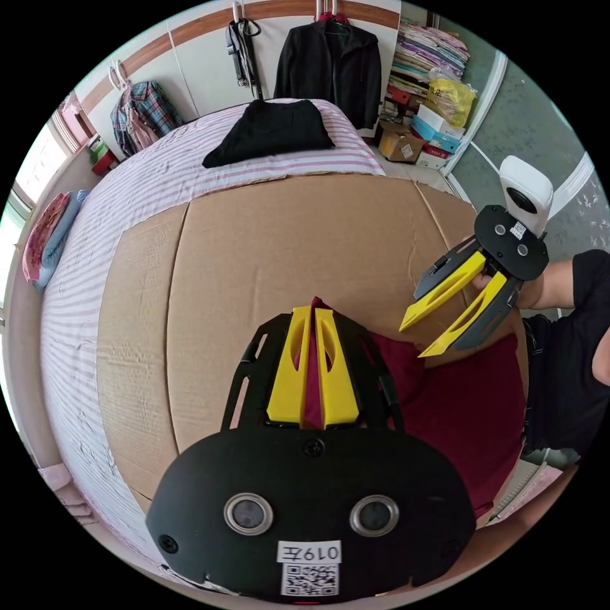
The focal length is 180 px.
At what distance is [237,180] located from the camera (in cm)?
36.7

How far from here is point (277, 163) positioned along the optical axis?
14.84 inches

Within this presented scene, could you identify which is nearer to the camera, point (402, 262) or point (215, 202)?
point (402, 262)

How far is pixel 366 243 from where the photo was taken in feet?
0.970

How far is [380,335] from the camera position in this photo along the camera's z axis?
24.8 cm

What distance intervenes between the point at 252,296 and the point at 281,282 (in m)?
0.055

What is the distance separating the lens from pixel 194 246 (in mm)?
324

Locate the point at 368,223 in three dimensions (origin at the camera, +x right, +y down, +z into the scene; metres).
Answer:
(0.116, -0.163, 0.305)

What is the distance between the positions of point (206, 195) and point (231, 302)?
0.311 metres

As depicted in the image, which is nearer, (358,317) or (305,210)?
(358,317)

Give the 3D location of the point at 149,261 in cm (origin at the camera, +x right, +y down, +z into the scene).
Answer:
(-38.4, -11.7, 32.4)

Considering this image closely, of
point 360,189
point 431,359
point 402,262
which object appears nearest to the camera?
point 431,359

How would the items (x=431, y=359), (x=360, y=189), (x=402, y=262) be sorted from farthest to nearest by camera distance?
(x=360, y=189) > (x=402, y=262) > (x=431, y=359)

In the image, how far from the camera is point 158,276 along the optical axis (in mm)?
314

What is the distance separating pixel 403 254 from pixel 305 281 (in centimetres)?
18.7

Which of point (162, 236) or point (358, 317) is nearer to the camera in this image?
point (358, 317)

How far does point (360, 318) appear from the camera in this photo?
26.7 centimetres

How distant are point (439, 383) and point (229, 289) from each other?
0.395 m

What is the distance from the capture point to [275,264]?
0.298m

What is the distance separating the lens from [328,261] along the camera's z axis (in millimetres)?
292

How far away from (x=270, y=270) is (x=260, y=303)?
0.059 metres

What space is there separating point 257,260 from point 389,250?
23.7 centimetres

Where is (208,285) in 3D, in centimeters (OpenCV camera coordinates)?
(-18.5, -4.5, 30.2)
